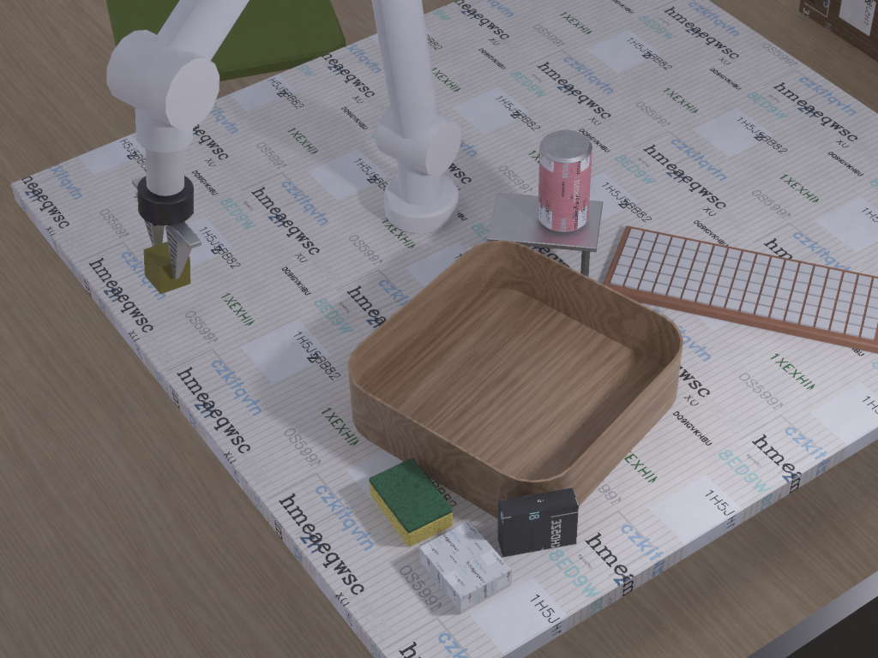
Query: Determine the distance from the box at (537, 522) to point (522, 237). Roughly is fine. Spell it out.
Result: Forty-five centimetres.
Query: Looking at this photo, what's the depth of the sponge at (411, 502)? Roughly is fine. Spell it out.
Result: One hundred eighty-one centimetres.
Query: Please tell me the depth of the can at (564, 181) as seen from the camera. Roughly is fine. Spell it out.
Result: Two hundred centimetres.
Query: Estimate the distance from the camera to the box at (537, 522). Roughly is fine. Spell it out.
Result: One hundred seventy-five centimetres.
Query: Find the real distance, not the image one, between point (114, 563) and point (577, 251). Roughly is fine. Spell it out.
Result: One hundred thirteen centimetres.
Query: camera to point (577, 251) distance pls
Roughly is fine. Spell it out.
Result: Two hundred fifteen centimetres.
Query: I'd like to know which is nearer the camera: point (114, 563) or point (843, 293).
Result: Point (843, 293).
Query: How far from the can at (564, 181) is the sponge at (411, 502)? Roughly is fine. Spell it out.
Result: Forty-seven centimetres.
